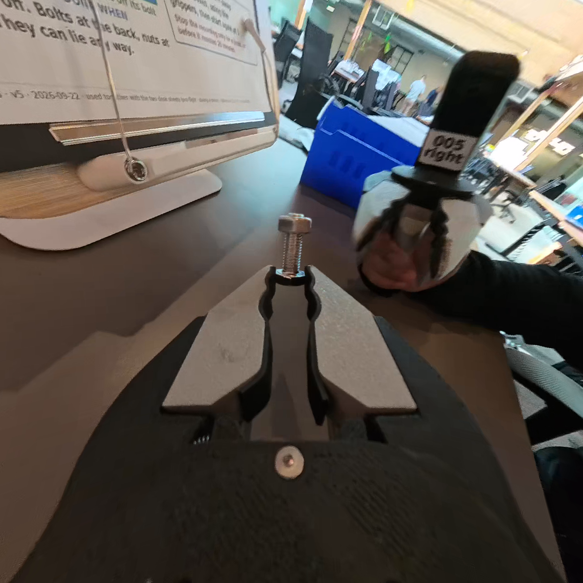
* **proximity winner point 274,228 vs point 423,251:** Point 423,251
* **point-to-point distance point 423,251–point 0,402:** 0.305 metres
* **closest to lens, point 311,414 or point 187,232:** Point 311,414
* **more distant: point 0,402 or point 68,314:** Point 68,314
* **depth at point 35,501:** 0.105 metres
* **real distance point 35,501 to point 274,228:** 0.287 metres
* **Euclidean distance point 187,232 to point 311,414:** 0.205 metres
